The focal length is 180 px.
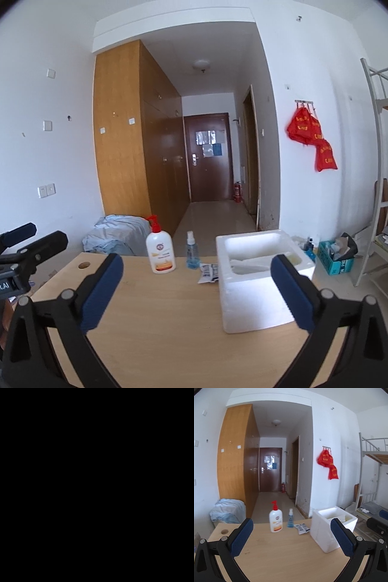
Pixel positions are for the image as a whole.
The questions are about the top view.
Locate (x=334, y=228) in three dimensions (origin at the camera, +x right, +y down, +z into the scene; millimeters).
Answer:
(1513, 347, 1514)

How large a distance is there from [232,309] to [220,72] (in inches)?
130.38

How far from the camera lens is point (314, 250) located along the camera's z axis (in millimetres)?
1582

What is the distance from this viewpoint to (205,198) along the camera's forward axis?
14.050 ft

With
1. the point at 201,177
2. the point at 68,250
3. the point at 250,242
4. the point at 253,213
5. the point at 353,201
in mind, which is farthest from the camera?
the point at 201,177

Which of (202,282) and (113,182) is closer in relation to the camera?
(202,282)

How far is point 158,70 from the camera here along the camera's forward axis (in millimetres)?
2118

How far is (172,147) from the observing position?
289.7cm

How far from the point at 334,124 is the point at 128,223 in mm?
2274

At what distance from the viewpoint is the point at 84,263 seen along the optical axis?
0.618m

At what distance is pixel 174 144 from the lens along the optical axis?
301.6 centimetres

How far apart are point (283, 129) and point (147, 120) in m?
1.369

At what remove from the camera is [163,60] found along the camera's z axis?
207.8 centimetres

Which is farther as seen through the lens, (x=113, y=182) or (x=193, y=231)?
(x=193, y=231)

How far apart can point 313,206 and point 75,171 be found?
2282 mm

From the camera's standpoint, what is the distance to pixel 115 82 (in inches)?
61.62

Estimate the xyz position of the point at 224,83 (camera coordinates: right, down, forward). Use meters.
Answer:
(0.604, -2.229, 3.171)

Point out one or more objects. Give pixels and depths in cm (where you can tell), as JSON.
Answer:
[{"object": "small blue spray bottle", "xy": [191, 254], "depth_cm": 56.4}, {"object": "bunk bed", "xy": [379, 149]}, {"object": "wooden desk", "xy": [166, 322], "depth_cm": 34.9}, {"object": "white foam box", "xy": [259, 286], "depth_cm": 26.6}]
